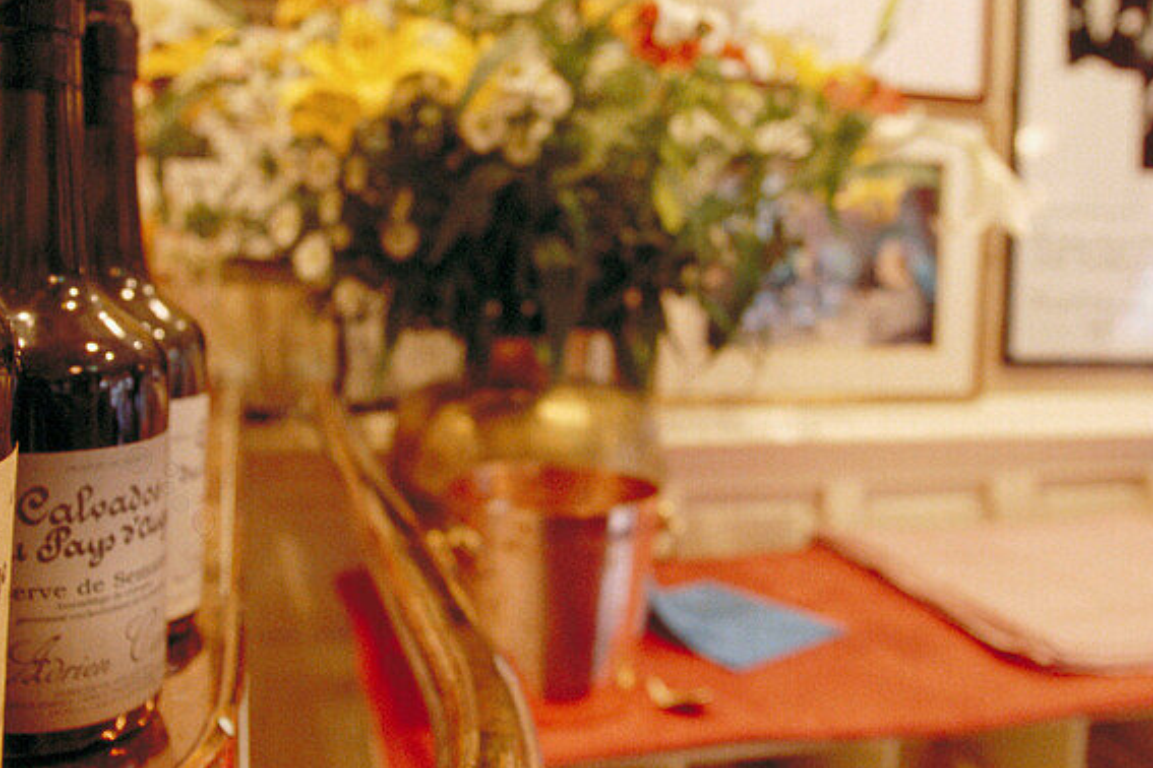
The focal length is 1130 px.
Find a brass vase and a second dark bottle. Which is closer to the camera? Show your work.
Brass vase: pixel (525, 419), depth ≈ 68.9 cm
Second dark bottle: pixel (72, 387), depth ≈ 33.9 cm
Compare the depths: 33.9 < 68.9
Closer: second dark bottle
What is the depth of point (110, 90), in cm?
40.5
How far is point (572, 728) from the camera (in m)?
0.682
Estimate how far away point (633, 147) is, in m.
0.655
